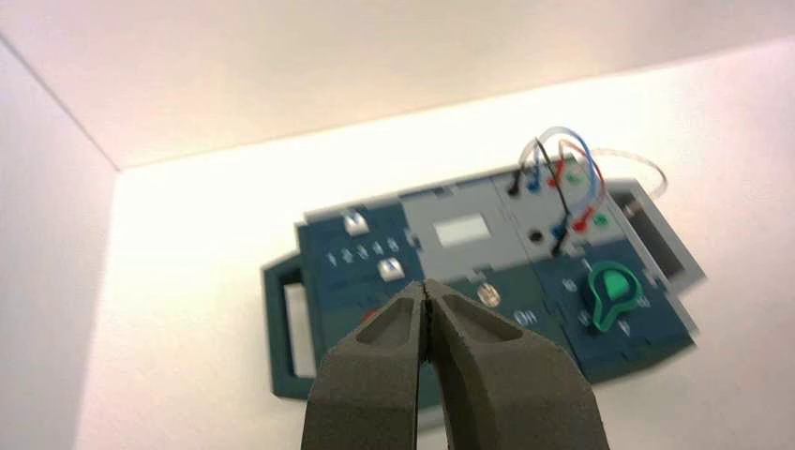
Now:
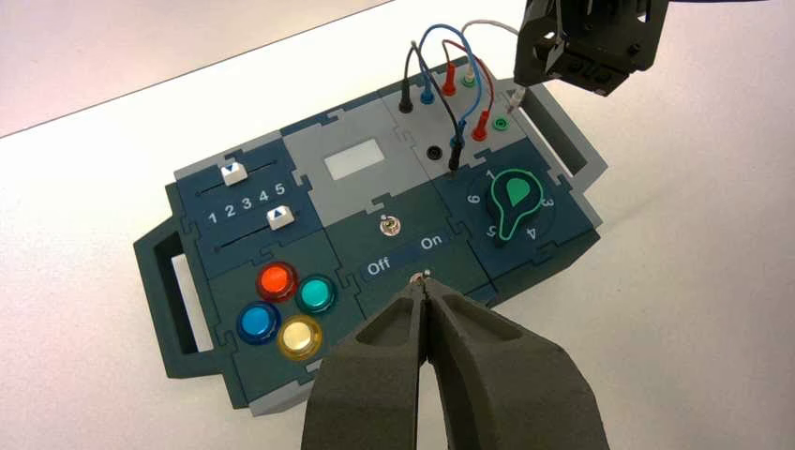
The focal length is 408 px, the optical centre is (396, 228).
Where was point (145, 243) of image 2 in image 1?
[272, 271]
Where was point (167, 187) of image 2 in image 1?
[295, 224]
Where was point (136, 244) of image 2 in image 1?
[264, 270]
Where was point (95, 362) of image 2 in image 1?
[197, 367]
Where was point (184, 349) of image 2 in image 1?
[289, 371]
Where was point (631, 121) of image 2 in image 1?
[729, 237]
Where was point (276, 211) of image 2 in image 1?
[389, 264]
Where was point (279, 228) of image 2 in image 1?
[389, 279]
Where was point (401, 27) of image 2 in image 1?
[508, 120]
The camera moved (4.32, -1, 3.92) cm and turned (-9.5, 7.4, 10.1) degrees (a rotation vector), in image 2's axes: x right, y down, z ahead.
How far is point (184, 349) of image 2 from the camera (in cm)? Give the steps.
In image 1: (289, 371)
Lens distortion: small
Corrected for the turn = (289, 371) rotated by (9.5, -7.4, -10.1) degrees = (258, 323)
Shift in x = 258 - 184 = 74 px
Pixels from centre = 258 - 396 = -138 px
Depth = (focal length · move right - pixels from centre · move ahead) / shift = (408 · 4.32 - (-138) · 3.92) / 74 = (1762.56 - (-540.96)) / 74 = 2303.52 / 74 = 31.1 cm
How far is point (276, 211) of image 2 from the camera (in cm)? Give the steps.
In image 1: (389, 264)
Lens distortion: small
Corrected for the turn = (389, 264) rotated by (9.5, -7.4, -10.1) degrees = (337, 202)
Shift in x = 337 - 276 = 61 px
Pixels from centre = 337 - 396 = -59 px
Depth = (focal length · move right - pixels from centre · move ahead) / shift = (408 · 4.32 - (-59) · 3.92) / 61 = (1762.56 - (-231.28)) / 61 = 1993.84 / 61 = 32.7 cm
